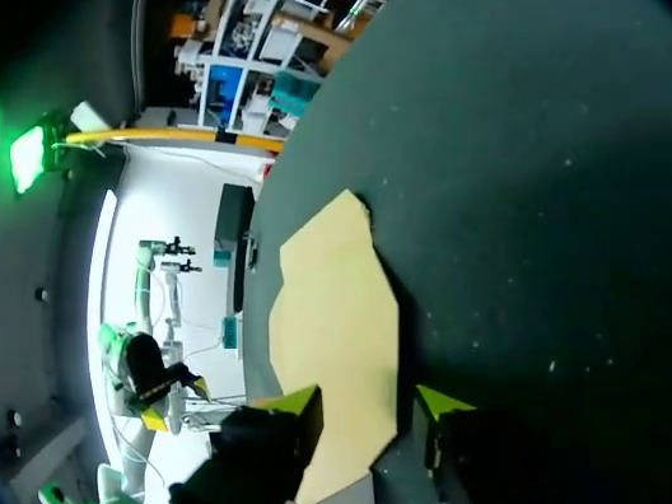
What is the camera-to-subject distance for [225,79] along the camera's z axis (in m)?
2.229

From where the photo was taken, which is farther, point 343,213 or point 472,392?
point 343,213

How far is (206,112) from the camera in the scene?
9.258ft

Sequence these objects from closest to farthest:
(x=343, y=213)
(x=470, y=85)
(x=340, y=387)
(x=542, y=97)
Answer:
(x=542, y=97) → (x=470, y=85) → (x=340, y=387) → (x=343, y=213)

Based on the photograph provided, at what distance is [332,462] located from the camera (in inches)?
6.41

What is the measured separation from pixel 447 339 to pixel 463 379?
18 mm

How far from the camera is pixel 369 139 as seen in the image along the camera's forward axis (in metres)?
0.179

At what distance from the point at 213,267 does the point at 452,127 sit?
3.264 m

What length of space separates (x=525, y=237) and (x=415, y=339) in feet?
0.216

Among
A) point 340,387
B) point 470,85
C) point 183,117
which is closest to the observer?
point 470,85

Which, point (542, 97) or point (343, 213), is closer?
point (542, 97)

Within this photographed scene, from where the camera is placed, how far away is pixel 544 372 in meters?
0.055

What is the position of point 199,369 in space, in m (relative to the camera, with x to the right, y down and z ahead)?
(-1.652, 1.308, 2.620)

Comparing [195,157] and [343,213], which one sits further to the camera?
[195,157]

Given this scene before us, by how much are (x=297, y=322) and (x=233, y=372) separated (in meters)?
3.086

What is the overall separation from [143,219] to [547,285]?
145.81 inches

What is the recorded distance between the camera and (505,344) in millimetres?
71

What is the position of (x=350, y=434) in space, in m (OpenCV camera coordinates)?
(0.007, 0.118, 0.144)

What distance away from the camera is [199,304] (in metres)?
2.813

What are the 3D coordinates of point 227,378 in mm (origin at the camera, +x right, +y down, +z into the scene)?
(-1333, 1444, 2722)

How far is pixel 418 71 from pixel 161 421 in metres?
0.430

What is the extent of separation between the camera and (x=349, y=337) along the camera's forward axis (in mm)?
160

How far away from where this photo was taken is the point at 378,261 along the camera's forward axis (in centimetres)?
14.4
